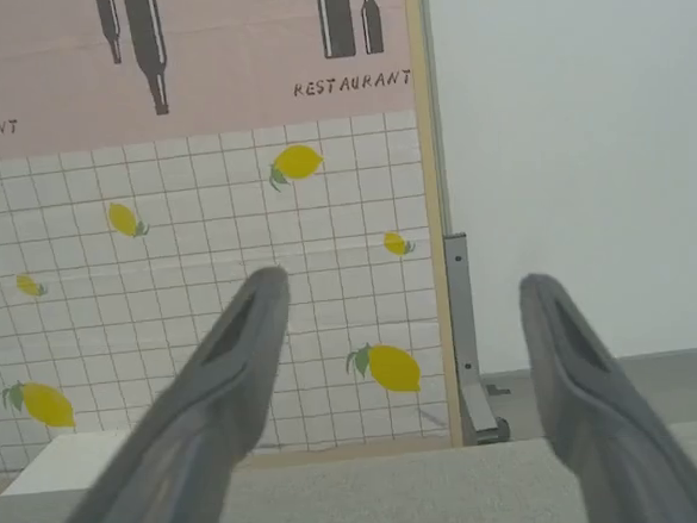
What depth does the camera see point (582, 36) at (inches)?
approximately 35.3 inches

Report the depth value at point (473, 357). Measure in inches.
approximately 41.4 inches

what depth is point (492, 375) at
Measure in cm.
approximately 105.8 centimeters

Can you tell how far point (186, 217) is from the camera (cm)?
approximately 86.1 centimeters

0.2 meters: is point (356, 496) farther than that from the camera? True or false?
true

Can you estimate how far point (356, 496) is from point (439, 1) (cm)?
approximately 75.7 centimeters

